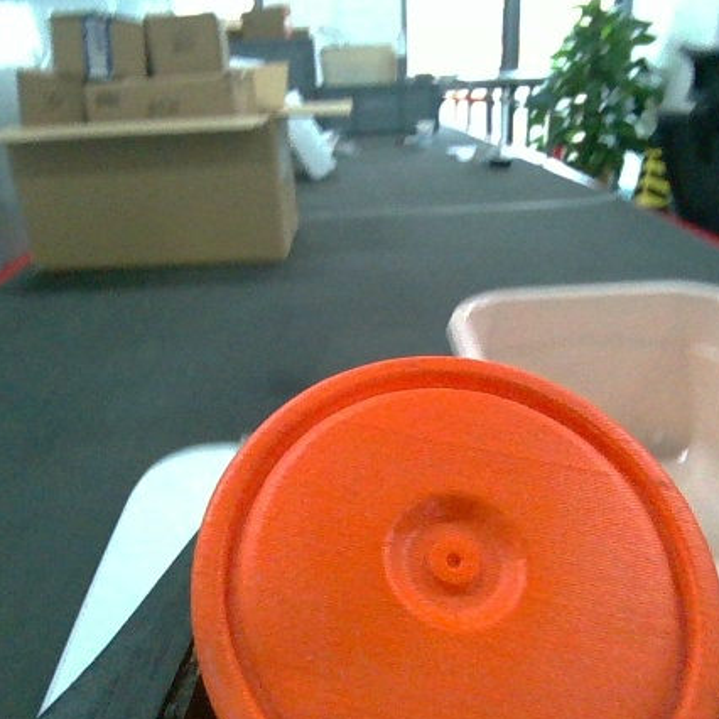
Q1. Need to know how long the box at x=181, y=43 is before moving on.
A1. My estimate is 13.3 cm.

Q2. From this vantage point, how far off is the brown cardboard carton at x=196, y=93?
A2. About 110.4 cm from the camera.

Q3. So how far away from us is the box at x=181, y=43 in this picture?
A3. It's 110.8 cm away.

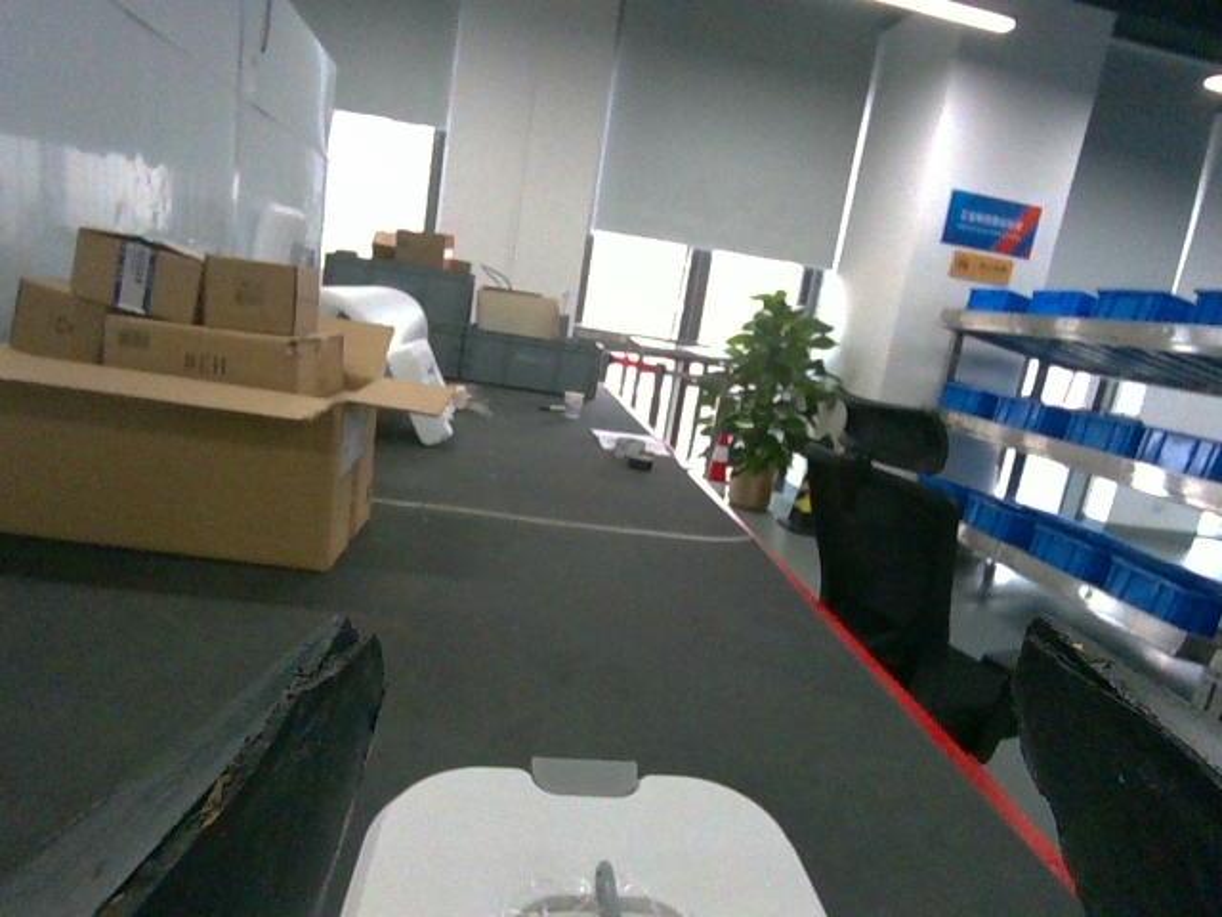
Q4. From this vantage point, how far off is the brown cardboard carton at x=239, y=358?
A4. About 101.3 cm from the camera.

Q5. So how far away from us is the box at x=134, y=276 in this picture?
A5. It's 99.6 cm away.

